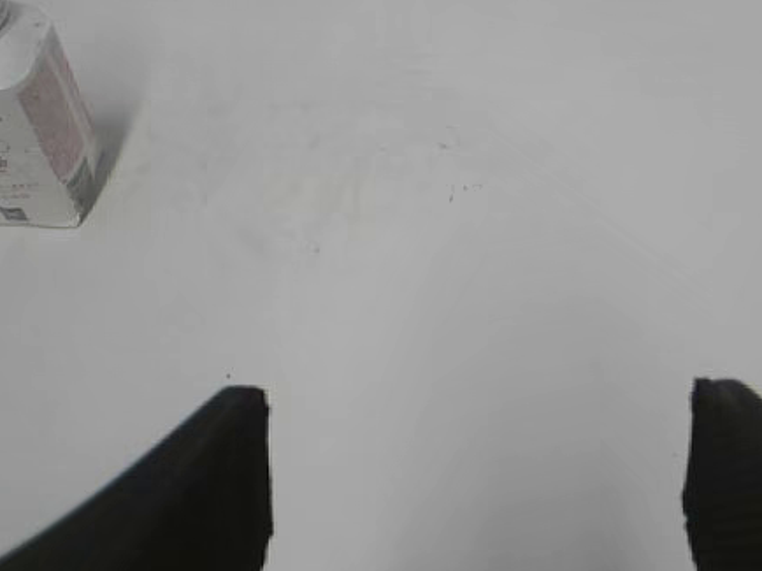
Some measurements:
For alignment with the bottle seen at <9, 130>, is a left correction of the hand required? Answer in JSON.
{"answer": true}
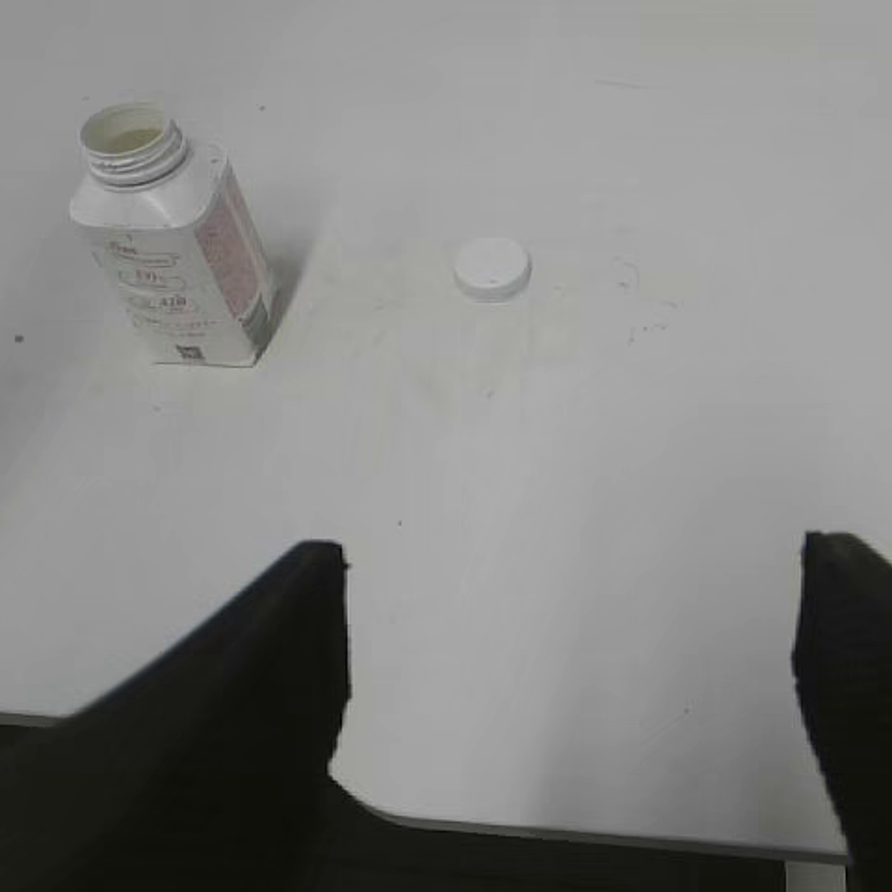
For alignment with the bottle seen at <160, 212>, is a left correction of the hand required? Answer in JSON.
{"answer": true}
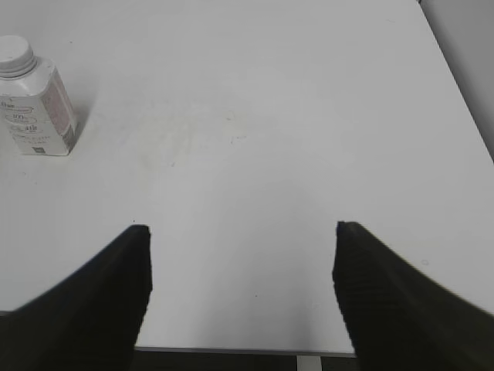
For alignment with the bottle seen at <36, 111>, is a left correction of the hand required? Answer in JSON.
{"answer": true}
